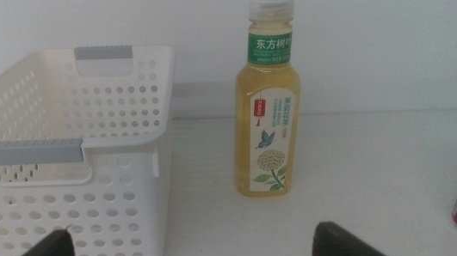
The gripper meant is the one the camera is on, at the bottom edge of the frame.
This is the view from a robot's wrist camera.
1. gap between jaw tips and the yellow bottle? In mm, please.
about 278 millimetres
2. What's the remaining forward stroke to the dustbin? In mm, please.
about 412 millimetres
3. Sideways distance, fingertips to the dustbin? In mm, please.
85 millimetres to the left
